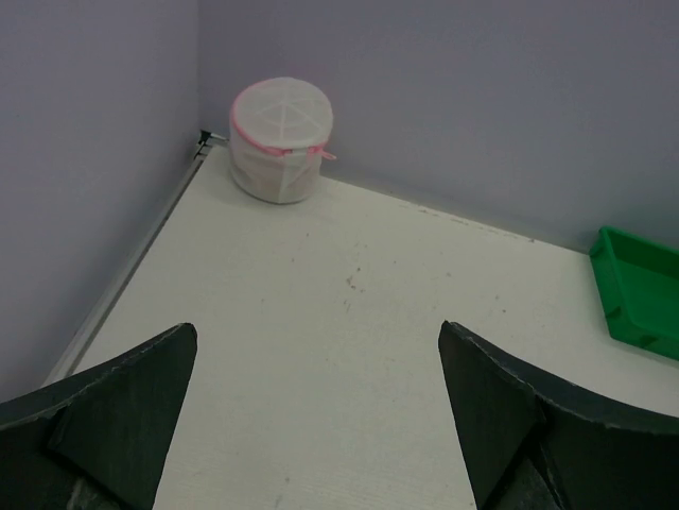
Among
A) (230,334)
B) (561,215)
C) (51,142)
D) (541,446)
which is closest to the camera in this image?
(541,446)

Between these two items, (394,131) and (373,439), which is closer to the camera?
(373,439)

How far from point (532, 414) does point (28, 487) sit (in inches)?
3.51

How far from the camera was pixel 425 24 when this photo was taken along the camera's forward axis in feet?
2.03

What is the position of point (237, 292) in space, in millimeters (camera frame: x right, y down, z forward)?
(-155, 48, 585)

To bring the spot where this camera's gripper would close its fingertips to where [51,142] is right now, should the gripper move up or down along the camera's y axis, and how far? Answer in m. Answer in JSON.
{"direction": "up", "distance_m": 0.138}

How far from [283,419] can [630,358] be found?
0.60 meters

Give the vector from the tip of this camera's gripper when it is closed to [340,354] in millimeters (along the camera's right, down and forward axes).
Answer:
(-1, 106, 416)

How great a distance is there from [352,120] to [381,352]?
41.6 centimetres

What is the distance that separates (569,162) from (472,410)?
760 millimetres

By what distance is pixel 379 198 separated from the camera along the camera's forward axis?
0.80 meters

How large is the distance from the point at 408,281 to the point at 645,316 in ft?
1.57

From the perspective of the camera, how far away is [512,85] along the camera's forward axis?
0.66 meters

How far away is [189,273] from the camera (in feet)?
1.92

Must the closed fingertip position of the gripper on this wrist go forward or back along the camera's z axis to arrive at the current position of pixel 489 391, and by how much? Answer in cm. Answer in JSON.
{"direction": "back", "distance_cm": 4.6}

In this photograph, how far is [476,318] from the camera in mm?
667

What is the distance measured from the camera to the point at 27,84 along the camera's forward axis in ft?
1.15

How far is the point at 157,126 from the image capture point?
622 millimetres

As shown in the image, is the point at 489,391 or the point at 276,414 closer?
the point at 489,391

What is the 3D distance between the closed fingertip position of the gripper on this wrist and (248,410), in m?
0.39

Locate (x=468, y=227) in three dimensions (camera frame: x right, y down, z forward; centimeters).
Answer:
(23.8, -5.9, 80.7)

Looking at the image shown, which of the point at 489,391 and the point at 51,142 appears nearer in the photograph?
the point at 489,391

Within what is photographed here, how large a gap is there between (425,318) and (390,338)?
0.244ft

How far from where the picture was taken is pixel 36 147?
1.257 feet

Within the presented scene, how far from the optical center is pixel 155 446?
11.1cm

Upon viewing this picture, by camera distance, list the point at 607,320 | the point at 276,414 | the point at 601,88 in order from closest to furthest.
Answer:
the point at 276,414, the point at 601,88, the point at 607,320

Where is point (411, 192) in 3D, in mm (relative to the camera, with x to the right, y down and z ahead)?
(131, -132, 837)
